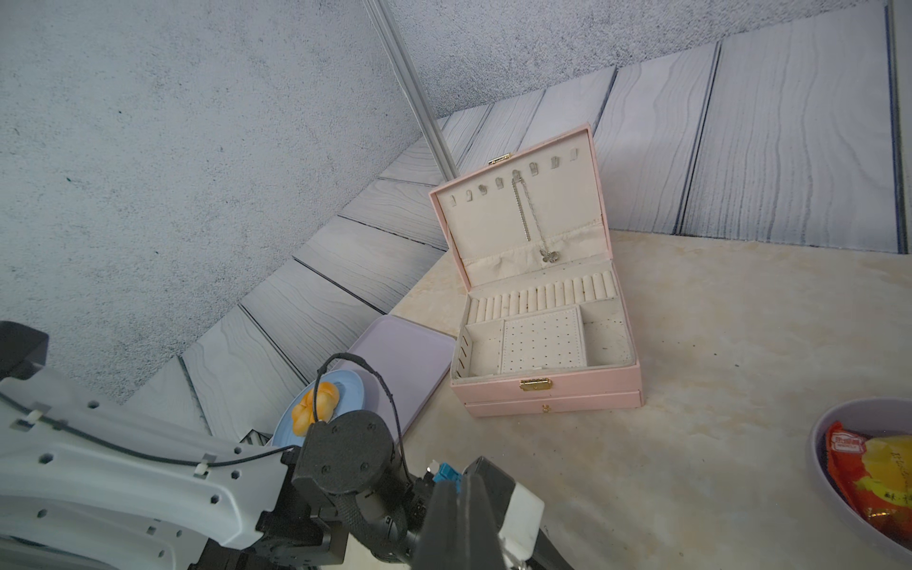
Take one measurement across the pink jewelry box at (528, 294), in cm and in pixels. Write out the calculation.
Actual size: about 32.3 cm
Edges: (500, 160), (553, 411)
Size in the image = sqrt((553 - 500)^2 + (411 - 160)^2) = 257 px
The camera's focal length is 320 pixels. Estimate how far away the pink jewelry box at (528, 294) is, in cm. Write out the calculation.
Distance from the camera = focal length * actual size / size in the image = 320 * 32.3 / 257 = 40.2 cm
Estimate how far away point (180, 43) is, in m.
0.525
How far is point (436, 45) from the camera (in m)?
0.640
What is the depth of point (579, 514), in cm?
33.7
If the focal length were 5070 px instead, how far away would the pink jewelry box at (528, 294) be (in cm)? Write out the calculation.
Distance from the camera = focal length * actual size / size in the image = 5070 * 32.3 / 257 = 637.2 cm
